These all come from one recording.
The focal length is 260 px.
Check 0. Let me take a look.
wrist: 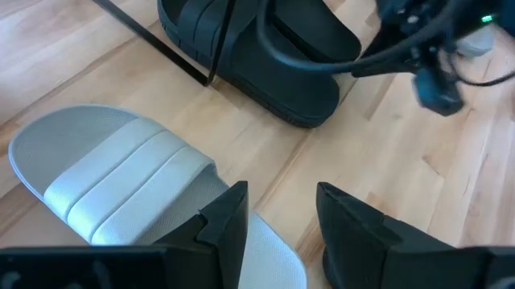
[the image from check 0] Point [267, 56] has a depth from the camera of 0.29 metres.
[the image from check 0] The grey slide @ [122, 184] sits 0.18 metres from the camera.
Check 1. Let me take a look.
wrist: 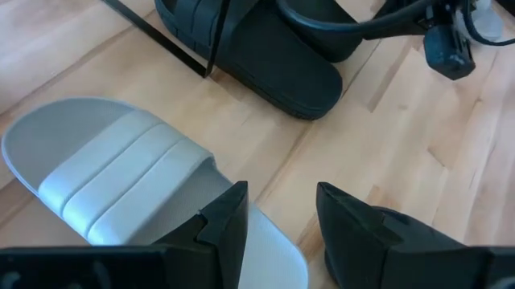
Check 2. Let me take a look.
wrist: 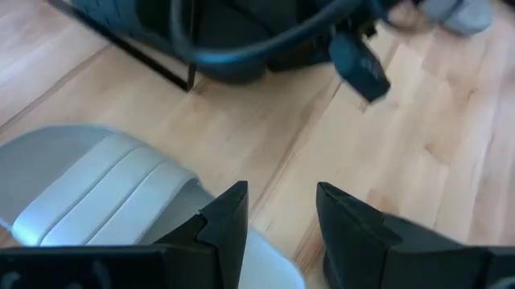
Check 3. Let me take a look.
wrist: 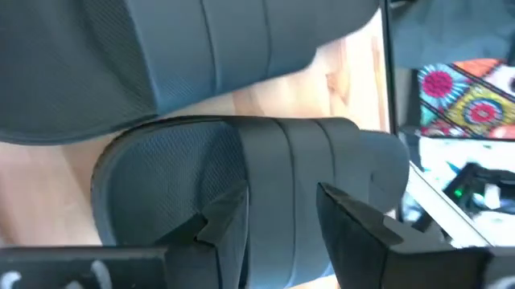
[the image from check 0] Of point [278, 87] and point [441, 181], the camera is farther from point [441, 181].
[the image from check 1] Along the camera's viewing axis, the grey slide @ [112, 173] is 0.18 metres out.
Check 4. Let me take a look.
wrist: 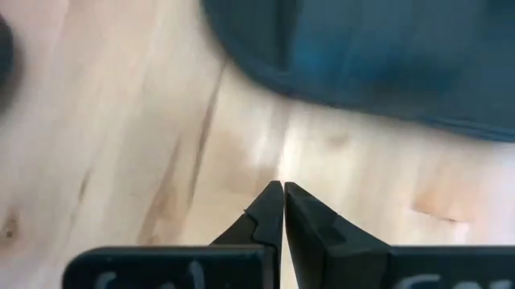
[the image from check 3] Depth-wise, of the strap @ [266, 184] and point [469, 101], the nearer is the strap @ [266, 184].
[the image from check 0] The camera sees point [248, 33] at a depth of 0.29 metres.
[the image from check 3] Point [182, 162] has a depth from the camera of 0.12 metres.
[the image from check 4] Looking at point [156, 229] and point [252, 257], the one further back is point [156, 229].
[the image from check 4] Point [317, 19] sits 0.14 metres from the camera.
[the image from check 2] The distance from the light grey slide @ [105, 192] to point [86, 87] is 0.13 metres.
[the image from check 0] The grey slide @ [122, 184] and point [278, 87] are 0.18 metres apart.
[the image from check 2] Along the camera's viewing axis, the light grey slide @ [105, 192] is 0.17 metres out.
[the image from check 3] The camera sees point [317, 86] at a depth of 0.21 metres.
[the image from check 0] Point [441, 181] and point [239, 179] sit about 0.28 metres from each other.
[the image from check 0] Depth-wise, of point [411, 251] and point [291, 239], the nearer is point [411, 251].
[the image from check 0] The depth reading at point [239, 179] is 0.27 metres.
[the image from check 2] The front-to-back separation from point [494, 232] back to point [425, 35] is 0.09 metres.
